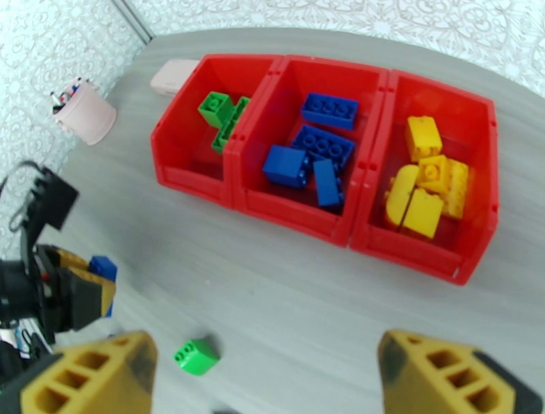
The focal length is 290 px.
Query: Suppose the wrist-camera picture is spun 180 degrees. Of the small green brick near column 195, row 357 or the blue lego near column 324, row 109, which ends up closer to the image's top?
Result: the small green brick
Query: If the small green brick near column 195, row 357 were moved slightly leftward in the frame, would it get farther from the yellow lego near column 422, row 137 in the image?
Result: yes
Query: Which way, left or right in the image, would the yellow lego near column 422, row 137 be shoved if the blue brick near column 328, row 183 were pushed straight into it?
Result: right
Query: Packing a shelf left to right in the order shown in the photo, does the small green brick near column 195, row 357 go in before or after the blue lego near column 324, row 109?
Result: before
